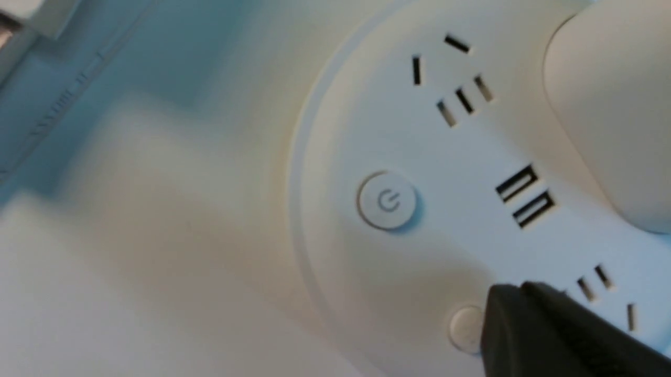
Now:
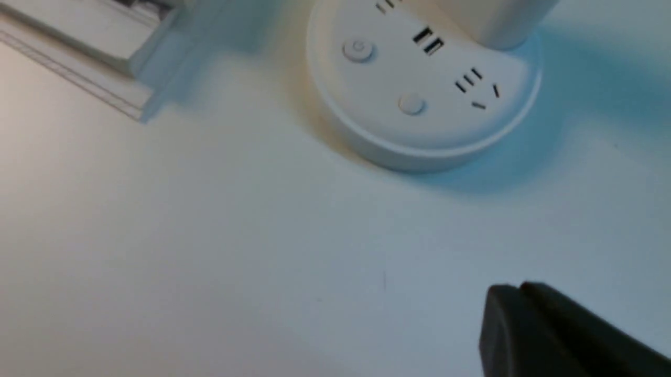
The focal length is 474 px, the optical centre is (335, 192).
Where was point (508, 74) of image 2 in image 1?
[660, 284]
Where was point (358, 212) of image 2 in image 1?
out of view
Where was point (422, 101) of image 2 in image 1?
hidden
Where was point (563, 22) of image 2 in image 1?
out of view
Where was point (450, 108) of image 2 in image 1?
hidden
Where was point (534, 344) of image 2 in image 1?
on the gripper
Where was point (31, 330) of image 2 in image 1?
out of view
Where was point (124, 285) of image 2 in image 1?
out of view
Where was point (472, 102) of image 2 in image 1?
hidden
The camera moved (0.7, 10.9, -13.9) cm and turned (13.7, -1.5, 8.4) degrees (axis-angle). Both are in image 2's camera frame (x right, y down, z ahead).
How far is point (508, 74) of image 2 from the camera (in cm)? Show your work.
Match in image 1: (660, 284)
Lens distortion: small
Without the rotation = (660, 284) rotated by (-13.7, 1.5, -8.4) degrees = (721, 357)
Disparity in y = 357 − 74 = 283 px
Pixels from centre = 357 − 192 = 165 px
Depth = (focal length × move down − pixels from centre × move ahead) ÷ disparity = (474 × 10.9 − 165 × (-13.9)) ÷ 283 = (5166.6 − (-2293.5)) ÷ 283 = 7460.1 ÷ 283 = 26.4 cm
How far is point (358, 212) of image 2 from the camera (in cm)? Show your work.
Match in image 1: out of view, so can't triangulate
Depth by eye ≈ 27.5 cm
